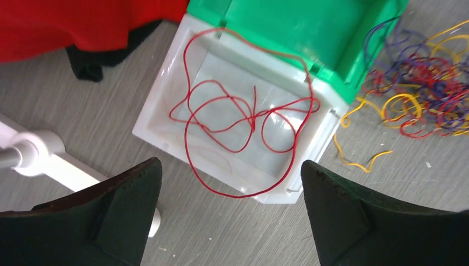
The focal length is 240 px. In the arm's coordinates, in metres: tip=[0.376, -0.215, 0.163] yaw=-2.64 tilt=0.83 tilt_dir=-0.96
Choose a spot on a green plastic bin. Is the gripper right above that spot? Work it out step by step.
Green plastic bin: at (316, 30)
Where the gripper would land: (245, 143)
Offset right in the picture: about 0.081 m
Offset up in the picture: about 0.130 m
Picture right, in the arm's axes = (cos(yaw), sin(yaw)) = (cos(-2.64), sin(-2.64)) = (-0.877, -0.481)
Picture up, in the arm's axes = (-sin(yaw), cos(yaw)) = (0.481, -0.877)
Move = offset right * picture right + offset up * picture up = 0.081 * (-0.877, -0.481) + 0.130 * (0.481, -0.877) = (-0.009, -0.153) m
New position = tip + move = (0.376, -0.215) + (-0.009, -0.153) = (0.367, -0.368) m
Distance to move = sqrt((-0.009)^2 + (-0.153)^2) = 0.153 m
Lined up (within 0.02 m)? 0.153 >= 0.02, so no
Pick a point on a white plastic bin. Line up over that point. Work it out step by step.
White plastic bin: at (266, 70)
Where the gripper would land: (245, 143)
Offset right in the picture: about 0.023 m
Offset up in the picture: about 0.074 m
Picture right, in the arm's axes = (cos(yaw), sin(yaw)) = (cos(-2.64), sin(-2.64)) = (-0.877, -0.481)
Picture up, in the arm's axes = (-sin(yaw), cos(yaw)) = (0.481, -0.877)
Move = offset right * picture right + offset up * picture up = 0.023 * (-0.877, -0.481) + 0.074 * (0.481, -0.877) = (0.015, -0.076) m
New position = tip + move = (0.376, -0.215) + (0.015, -0.076) = (0.391, -0.291) m
Distance to move = sqrt(0.015^2 + (-0.076)^2) = 0.077 m
Lined up to begin with (within 0.02 m)? 0.077 >= 0.02, so no
